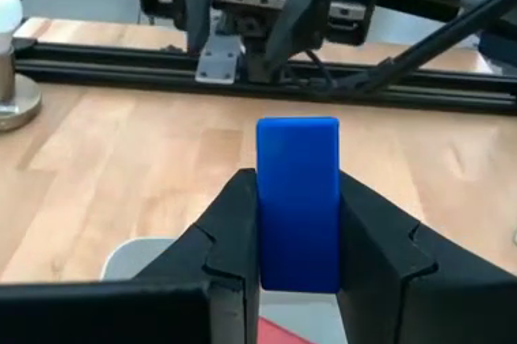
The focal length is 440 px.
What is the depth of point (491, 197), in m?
0.457
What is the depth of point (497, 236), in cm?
41.7
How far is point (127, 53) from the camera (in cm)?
61.0
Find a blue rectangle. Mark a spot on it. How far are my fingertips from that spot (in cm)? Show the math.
Where the fingertips would meet: pixel (288, 184), depth: about 11.0 cm
Blue rectangle: pixel (296, 141), depth: about 9.2 cm
Ahead = object depth - fingertip depth = 9.2 - 11.0 = -1.8 cm
Right of the fingertips: about 0.0 cm
Down from the fingertips: about -1.2 cm
Total distance = sqrt(ahead^2 + right^2 + down^2) = sqrt((-1.8)^2 + 0.0^2 + (-1.2)^2) = 2.2 cm
